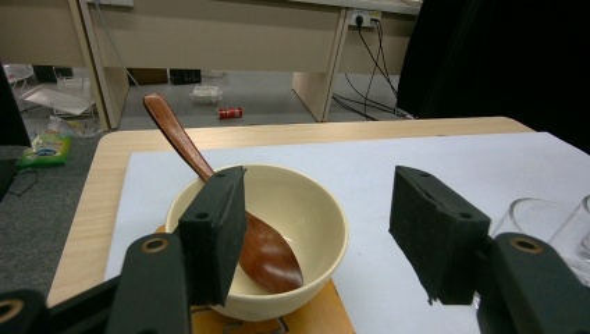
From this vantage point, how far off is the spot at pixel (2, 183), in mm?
approximately 1128mm

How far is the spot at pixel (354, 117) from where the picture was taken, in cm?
approximately 207.0cm

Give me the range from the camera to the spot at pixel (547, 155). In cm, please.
approximately 49.6cm

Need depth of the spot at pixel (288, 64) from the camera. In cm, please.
approximately 165.8cm

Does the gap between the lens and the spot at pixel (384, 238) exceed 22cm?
yes

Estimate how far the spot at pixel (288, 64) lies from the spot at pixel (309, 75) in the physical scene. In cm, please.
approximately 38.4cm

